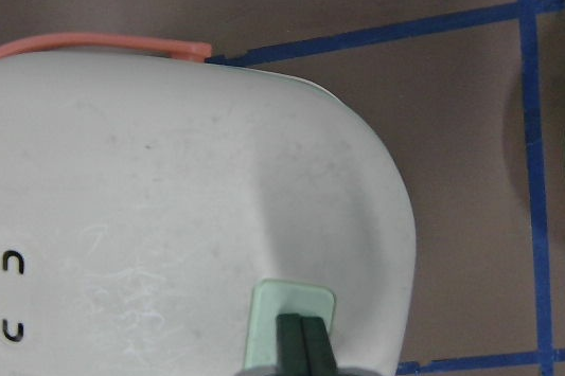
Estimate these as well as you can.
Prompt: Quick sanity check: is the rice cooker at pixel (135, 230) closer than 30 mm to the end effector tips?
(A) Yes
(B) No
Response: (B) No

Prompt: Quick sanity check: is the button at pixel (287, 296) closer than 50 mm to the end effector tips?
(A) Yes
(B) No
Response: (A) Yes

